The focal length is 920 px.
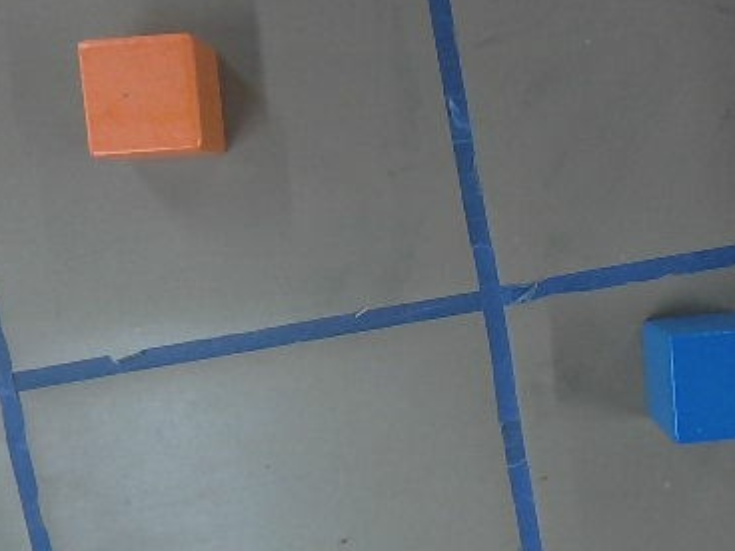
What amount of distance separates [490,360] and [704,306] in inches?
4.20

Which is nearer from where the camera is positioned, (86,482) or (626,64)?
(626,64)

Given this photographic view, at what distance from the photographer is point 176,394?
1.517 ft

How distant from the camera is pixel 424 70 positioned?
440mm

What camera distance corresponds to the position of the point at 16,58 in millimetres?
453

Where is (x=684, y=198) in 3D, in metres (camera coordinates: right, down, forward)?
(0.151, -0.037, 0.436)

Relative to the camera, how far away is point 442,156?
0.443 m

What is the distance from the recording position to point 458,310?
0.449 meters

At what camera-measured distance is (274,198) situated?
450mm

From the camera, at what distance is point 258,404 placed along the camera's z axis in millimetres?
460

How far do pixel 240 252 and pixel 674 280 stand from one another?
210mm

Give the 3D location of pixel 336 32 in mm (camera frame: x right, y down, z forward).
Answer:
(-14, -114, 441)

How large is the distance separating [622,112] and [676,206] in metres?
0.052

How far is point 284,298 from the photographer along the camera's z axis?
1.490ft

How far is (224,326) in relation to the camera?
458mm

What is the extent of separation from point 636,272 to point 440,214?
3.88 inches

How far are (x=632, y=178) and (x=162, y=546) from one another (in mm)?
297

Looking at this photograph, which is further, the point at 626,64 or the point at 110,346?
the point at 110,346

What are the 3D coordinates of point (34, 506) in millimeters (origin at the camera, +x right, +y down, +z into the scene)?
(-169, 117, 473)

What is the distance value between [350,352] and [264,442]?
0.063 m

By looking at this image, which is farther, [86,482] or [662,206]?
[86,482]
